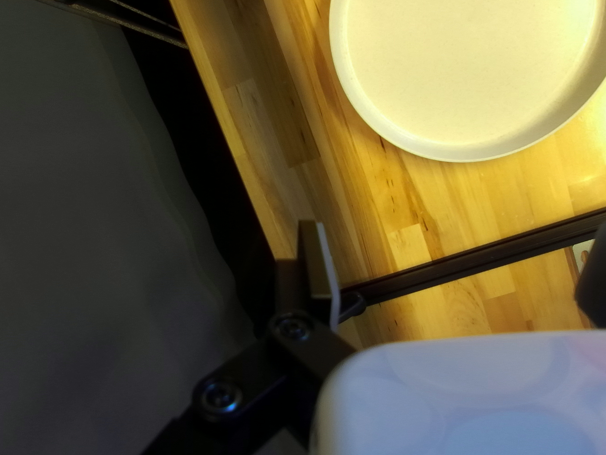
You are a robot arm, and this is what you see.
### camera to point (73, 96) longer than camera to point (65, 318)? Return a boolean.
true

### Tell me the distance from the viewpoint to point (33, 453). [inches] A rough figure will do.
about 13 inches

### How far back from the lens is point (28, 393)? [inches] A rough figure will do.
about 13 inches

### Give the depth of point (427, 243) relative to the camera. [inches] A rough figure will do.
about 20 inches

### how far apart point (391, 393) and point (28, 393)
[inches] A rough figure will do.
about 14 inches

